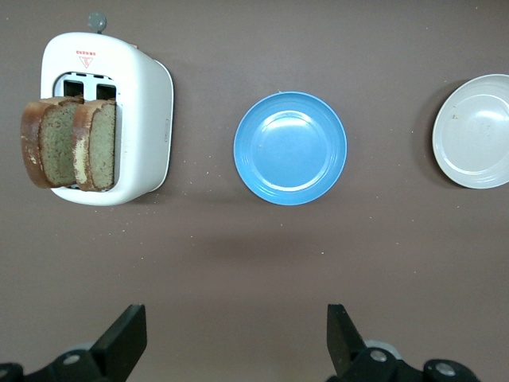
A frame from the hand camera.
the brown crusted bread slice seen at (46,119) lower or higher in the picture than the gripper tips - Higher
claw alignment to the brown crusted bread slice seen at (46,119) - Left: 22cm / up: 13cm
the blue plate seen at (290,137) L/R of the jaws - Right
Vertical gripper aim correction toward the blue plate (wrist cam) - Up
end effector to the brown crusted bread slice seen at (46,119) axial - 18cm
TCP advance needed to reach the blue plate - 40cm
